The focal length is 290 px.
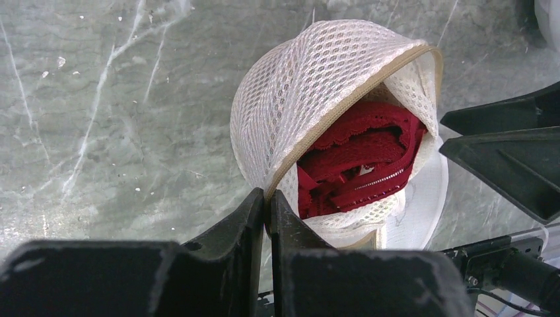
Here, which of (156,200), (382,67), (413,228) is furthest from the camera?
(413,228)

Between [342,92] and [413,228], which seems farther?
[413,228]

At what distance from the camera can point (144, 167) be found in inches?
8.83

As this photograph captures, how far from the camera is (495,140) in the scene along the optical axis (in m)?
0.194

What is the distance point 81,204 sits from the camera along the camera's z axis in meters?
0.211

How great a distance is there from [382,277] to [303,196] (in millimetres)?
143

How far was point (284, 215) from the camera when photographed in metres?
0.102

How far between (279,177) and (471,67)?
34.8 cm

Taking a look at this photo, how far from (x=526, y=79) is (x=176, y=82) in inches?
18.55

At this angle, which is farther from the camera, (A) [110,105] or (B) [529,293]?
(B) [529,293]

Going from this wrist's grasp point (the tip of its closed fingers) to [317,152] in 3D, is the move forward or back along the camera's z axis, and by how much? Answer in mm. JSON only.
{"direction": "forward", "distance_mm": 29}

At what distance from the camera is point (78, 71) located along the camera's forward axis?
196 mm

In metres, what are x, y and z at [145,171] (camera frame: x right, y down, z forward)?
(-0.106, 0.009, 0.225)

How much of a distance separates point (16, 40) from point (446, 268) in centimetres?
25.4

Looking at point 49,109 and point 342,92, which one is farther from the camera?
point 49,109

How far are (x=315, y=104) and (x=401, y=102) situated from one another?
0.283 feet

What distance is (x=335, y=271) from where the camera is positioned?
32 mm

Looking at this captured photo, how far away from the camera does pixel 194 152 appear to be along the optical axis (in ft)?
0.779

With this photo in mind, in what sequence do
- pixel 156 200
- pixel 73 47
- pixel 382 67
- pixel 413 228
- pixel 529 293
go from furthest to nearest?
pixel 529 293, pixel 413 228, pixel 156 200, pixel 73 47, pixel 382 67

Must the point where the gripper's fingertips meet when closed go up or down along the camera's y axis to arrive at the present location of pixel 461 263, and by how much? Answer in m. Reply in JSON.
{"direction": "down", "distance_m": 0.133}

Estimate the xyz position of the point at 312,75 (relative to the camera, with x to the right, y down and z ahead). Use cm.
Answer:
(1.5, -3.9, 13.3)

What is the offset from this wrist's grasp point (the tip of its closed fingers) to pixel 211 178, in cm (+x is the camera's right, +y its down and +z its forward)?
(-5.2, -0.2, 9.8)

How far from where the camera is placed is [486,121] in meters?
0.256

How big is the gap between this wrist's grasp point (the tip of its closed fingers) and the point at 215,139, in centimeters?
11.1

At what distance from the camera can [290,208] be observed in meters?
0.112

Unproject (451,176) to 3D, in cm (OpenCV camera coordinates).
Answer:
(22.6, 2.1, 37.2)

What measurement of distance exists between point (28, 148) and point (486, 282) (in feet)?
1.913
